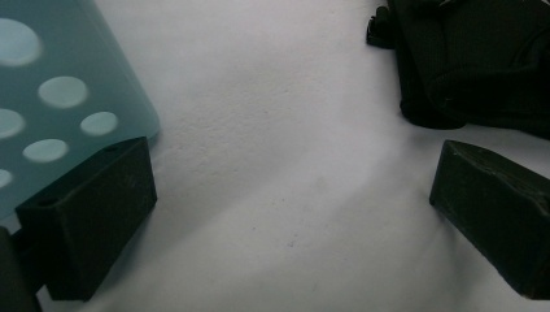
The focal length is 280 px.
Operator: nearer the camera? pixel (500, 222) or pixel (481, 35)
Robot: pixel (500, 222)
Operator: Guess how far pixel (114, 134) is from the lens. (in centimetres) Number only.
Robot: 8.4
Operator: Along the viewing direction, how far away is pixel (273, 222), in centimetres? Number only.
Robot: 9.5
